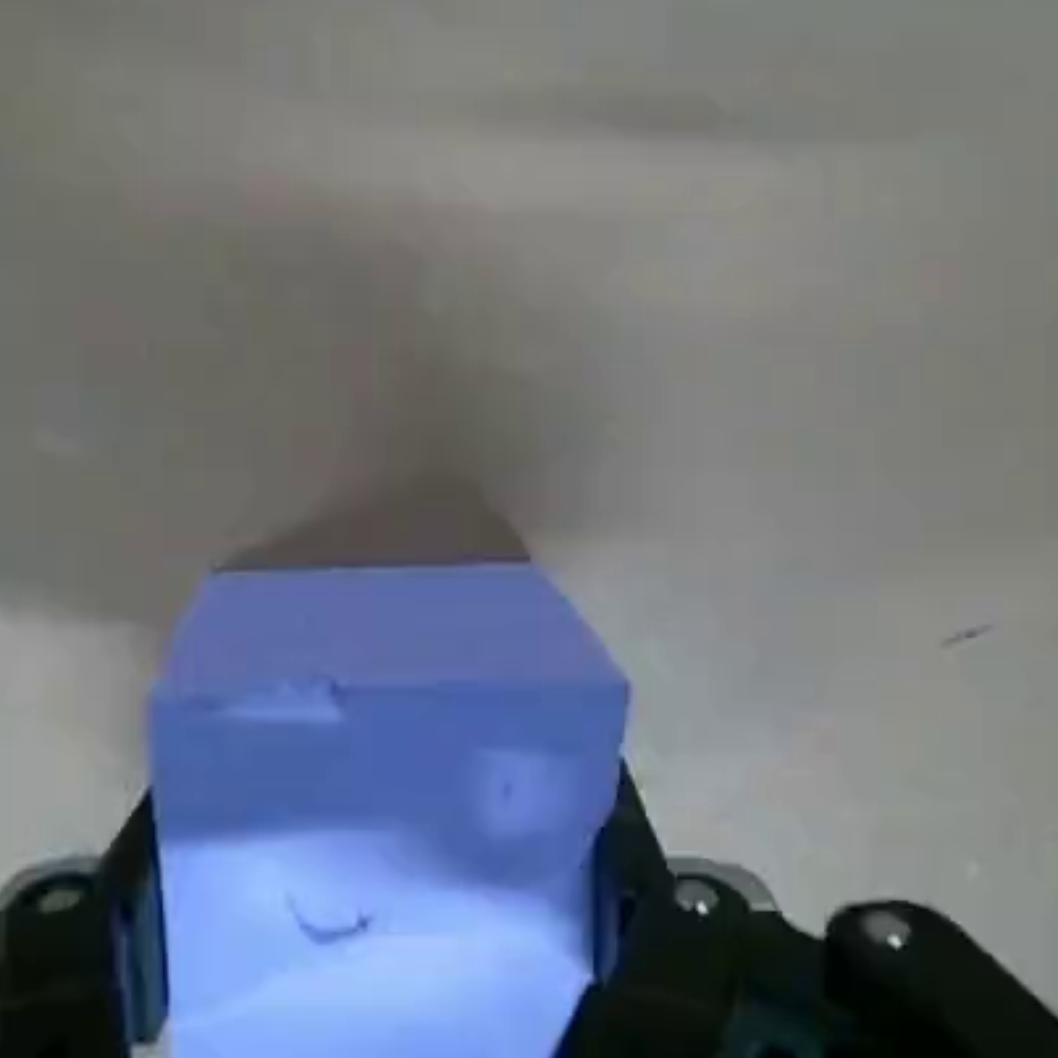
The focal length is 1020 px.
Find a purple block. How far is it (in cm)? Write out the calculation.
Location: (389, 741)
Opposite edges: (156, 809), (607, 809)
Apparent span = 607 - 156 = 451 px
Physical span ≈ 5.5 cm
Depth = focal length × physical span / apparent span = 1020 × 5.5 / 451 = 12.4 cm
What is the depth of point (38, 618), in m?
0.176
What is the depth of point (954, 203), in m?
0.188
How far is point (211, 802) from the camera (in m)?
0.121
